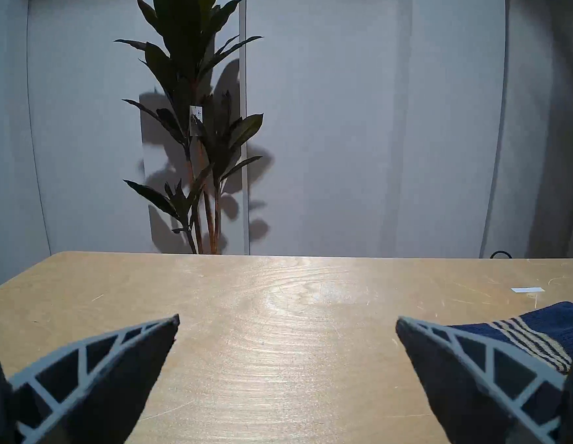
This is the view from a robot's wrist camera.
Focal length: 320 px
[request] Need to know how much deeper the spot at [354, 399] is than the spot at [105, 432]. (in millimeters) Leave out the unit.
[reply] 141
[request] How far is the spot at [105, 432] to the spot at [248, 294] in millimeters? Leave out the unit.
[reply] 289
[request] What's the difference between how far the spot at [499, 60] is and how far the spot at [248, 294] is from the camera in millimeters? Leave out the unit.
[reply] 1070
